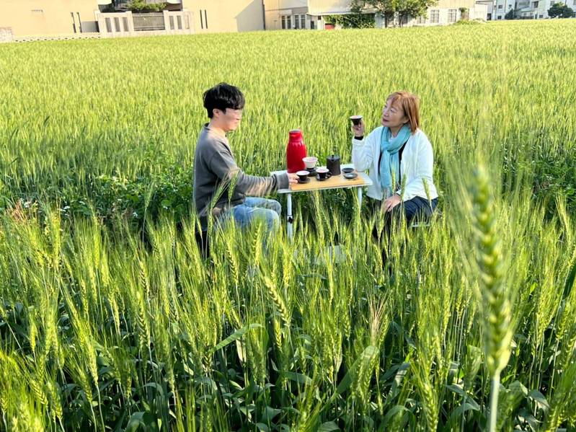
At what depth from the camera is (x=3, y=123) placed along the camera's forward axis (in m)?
5.49

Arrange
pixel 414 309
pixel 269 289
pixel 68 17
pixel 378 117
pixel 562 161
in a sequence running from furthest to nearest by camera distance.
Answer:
1. pixel 68 17
2. pixel 378 117
3. pixel 562 161
4. pixel 414 309
5. pixel 269 289

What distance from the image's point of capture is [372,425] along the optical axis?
1253mm

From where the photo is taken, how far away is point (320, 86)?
7527 mm

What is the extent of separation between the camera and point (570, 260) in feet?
5.50

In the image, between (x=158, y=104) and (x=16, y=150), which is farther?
(x=158, y=104)

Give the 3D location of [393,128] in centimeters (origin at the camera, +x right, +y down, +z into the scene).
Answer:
(70, -58, 322)

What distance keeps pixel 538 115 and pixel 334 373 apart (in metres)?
4.38

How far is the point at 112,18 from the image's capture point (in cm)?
3714

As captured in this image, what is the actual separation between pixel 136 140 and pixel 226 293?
3.52m

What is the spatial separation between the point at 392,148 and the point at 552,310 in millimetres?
1866

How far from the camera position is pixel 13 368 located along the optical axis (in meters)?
1.28

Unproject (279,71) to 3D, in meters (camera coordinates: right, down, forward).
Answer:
(-0.17, -2.87, 9.66)

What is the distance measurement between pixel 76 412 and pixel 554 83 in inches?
288

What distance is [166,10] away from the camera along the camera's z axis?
135 ft

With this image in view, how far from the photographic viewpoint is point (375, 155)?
10.9 feet

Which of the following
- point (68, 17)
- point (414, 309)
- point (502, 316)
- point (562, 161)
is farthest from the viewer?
point (68, 17)

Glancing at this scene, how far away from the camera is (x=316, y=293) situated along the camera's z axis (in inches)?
56.6

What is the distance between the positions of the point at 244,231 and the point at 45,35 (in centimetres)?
3986

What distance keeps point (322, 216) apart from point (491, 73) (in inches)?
66.2

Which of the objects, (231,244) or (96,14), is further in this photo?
(96,14)

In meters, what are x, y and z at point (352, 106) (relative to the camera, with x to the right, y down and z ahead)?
(0.78, -1.32, 5.85)

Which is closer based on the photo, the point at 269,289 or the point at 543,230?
the point at 269,289
